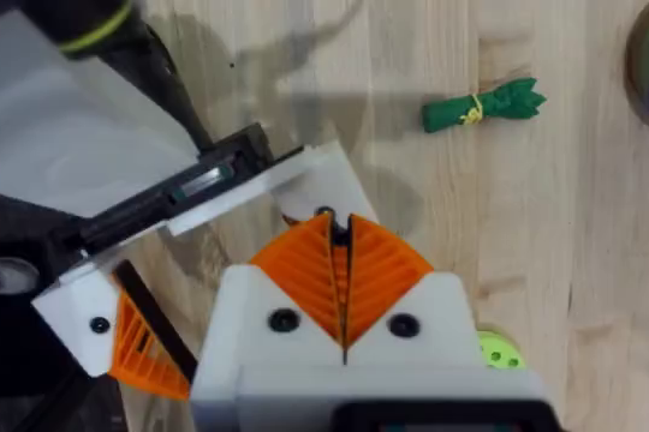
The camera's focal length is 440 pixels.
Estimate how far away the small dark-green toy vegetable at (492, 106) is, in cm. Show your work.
Real span ≈ 9.8 cm
Opposite edges: (422, 125), (541, 94)
Apparent span = sqrt((541 - 422)^2 + (125 - 94)^2) = 123 px
Distance = focal length * real span / apparent span = 440 * 9.8 / 123 = 35.1 cm
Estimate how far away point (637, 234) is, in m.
0.417
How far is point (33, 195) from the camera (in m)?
0.155
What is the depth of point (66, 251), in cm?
20.5
